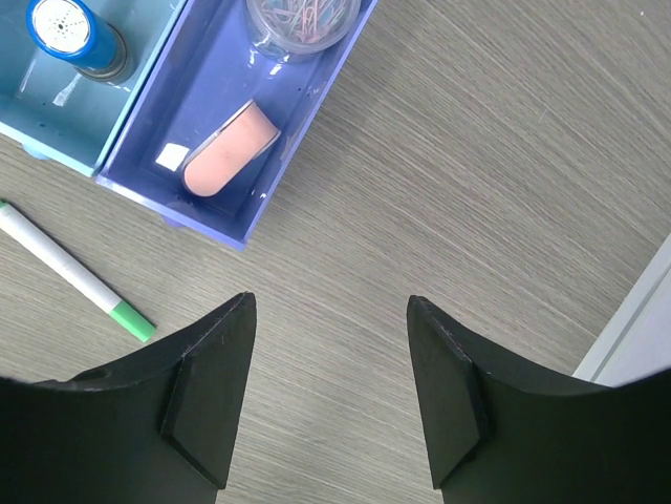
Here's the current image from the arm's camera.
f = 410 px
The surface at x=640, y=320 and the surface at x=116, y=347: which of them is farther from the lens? The surface at x=640, y=320.
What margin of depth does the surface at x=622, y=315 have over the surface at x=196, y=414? 11.6 inches.
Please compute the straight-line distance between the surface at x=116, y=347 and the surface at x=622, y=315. 16.9 inches.
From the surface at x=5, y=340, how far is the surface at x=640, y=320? 20.5 inches.
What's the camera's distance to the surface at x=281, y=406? 12.6 inches.
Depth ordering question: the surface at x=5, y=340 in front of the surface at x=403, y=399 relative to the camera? Yes.
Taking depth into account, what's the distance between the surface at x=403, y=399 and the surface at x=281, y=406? 4.0 inches.
